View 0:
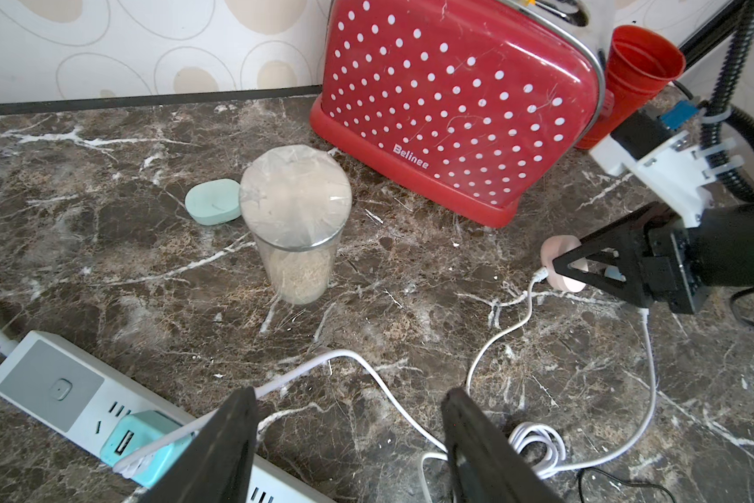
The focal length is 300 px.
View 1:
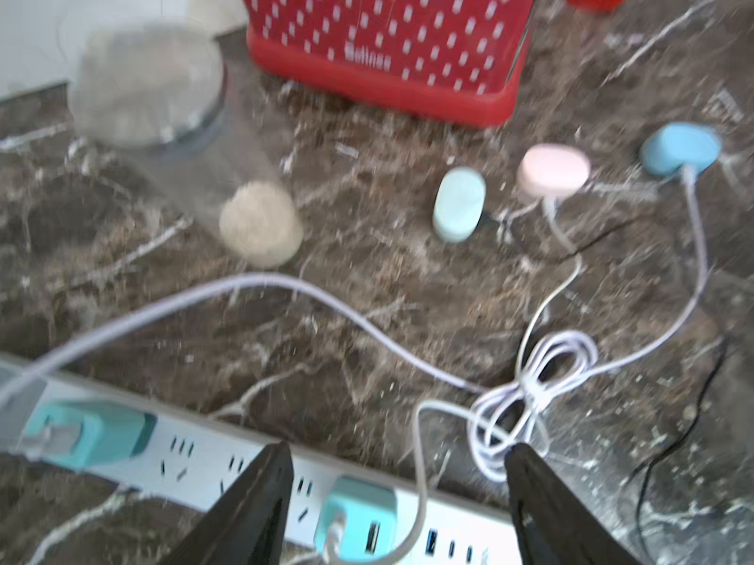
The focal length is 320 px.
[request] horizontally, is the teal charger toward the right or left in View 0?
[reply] left
